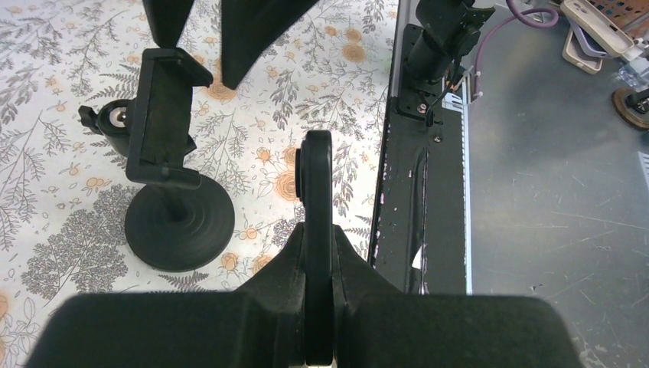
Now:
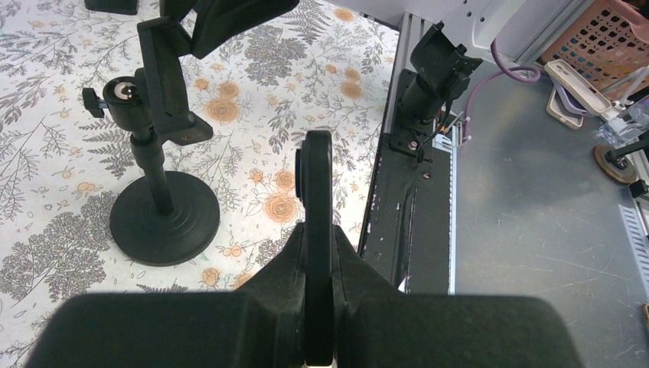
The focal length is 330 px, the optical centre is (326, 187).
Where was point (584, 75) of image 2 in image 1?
[604, 11]
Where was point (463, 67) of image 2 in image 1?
[472, 19]
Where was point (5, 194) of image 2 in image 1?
[17, 197]
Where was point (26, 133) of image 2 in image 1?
[26, 132]
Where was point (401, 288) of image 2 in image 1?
[417, 258]
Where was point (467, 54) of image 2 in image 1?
[475, 5]
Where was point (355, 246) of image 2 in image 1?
[369, 219]
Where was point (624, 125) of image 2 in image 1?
[647, 65]
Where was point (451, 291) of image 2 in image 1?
[468, 257]
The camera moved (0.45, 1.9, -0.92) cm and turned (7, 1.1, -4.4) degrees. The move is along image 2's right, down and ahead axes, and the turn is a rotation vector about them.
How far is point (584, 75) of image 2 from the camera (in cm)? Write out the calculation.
Match in image 1: (604, 11)
Lens distortion: small
With the camera's turn undone = (604, 11) rotated by (-7, -1.1, 4.4) degrees = (590, 82)
Disparity in y = 82 − 75 = 7 px, too small to triangulate
Estimated depth ≈ 75.6 cm
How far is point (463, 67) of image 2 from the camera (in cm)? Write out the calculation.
Match in image 1: (472, 19)
Lens distortion: small
With the camera's turn undone = (472, 19) rotated by (-7, -1.1, 4.4) degrees = (468, 79)
Disparity in y = 79 − 67 = 12 px
Pixels from centre = 79 − 187 = -108 px
Depth = (focal length × move down − pixels from centre × move ahead) ÷ disparity = (330 × 1.9 − (-108) × (-0.92)) ÷ 12 = (627 − 99.36) ÷ 12 = 527.64 ÷ 12 = 44.0 cm
